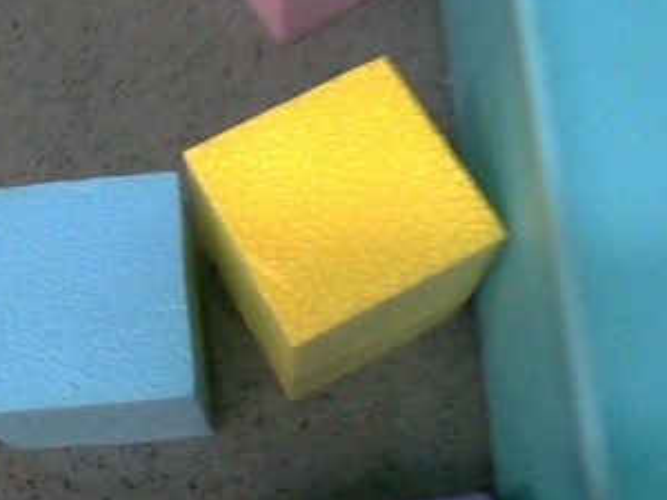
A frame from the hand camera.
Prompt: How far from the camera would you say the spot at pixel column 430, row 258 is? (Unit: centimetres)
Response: 21.3cm

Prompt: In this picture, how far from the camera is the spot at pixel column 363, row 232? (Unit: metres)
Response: 0.214m

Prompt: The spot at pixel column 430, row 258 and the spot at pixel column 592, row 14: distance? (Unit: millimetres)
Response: 145mm

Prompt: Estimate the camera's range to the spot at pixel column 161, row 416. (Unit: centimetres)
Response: 21.8cm

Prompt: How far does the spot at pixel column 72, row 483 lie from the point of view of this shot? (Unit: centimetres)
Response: 24.7cm

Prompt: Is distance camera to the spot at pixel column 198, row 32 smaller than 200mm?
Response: no

